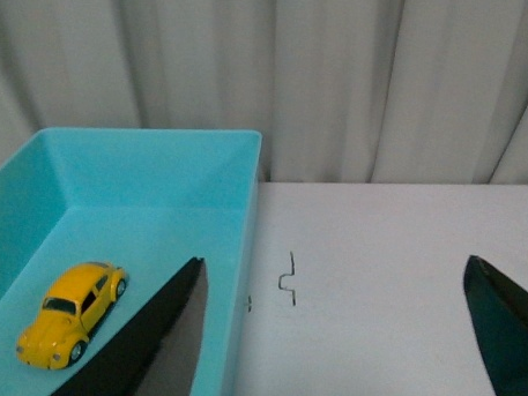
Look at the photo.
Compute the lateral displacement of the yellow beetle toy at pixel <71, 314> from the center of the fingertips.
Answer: About 7.0 inches left.
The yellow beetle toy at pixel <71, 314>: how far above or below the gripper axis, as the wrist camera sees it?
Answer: Move 8.4 inches down.
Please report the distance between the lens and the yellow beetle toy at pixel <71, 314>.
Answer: It's about 14.2 inches away.
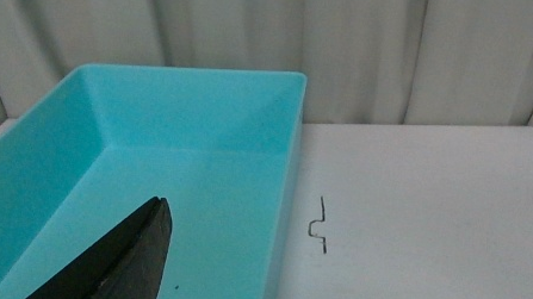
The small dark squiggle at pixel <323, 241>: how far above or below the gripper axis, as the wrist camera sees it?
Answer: Move 10.1 inches down.
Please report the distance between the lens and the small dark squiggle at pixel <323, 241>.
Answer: It's about 16.9 inches away.
